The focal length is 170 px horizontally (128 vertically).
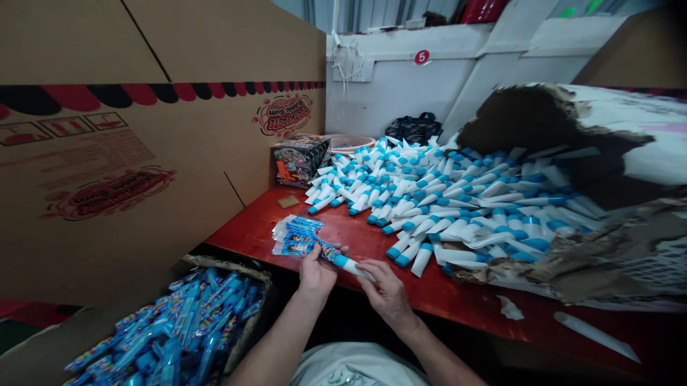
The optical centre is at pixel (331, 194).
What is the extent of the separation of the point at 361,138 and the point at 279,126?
456 mm

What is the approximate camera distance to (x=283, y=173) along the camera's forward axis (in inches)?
25.72

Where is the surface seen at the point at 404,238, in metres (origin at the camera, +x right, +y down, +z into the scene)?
(0.197, 0.157, 0.457)

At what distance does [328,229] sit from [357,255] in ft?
0.42

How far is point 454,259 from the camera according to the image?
1.209 feet

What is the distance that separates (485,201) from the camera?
485 millimetres

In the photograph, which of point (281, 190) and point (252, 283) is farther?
point (281, 190)

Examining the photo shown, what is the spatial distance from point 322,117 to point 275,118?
0.43 meters

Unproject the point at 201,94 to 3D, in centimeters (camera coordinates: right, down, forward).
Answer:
(-25.6, -26.2, 33.4)

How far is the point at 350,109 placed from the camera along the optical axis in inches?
32.48

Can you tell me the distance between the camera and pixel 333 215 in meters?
0.55

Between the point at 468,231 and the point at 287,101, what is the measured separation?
2.490 feet

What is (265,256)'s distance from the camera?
0.42m

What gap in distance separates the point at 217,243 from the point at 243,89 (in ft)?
1.73

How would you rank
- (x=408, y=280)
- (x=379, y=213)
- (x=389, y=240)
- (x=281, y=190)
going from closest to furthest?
(x=408, y=280), (x=389, y=240), (x=379, y=213), (x=281, y=190)

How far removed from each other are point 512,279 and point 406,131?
721 mm

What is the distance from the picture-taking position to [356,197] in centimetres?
58.0

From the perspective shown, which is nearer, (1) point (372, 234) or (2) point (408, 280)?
(2) point (408, 280)

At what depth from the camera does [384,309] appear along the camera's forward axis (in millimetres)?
259

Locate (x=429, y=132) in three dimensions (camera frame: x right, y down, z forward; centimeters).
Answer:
(43.0, -36.0, 74.7)

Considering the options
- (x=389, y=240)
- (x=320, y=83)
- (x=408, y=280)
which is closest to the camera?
(x=408, y=280)

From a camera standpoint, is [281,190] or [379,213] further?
[281,190]

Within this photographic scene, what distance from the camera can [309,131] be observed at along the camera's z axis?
2.639ft
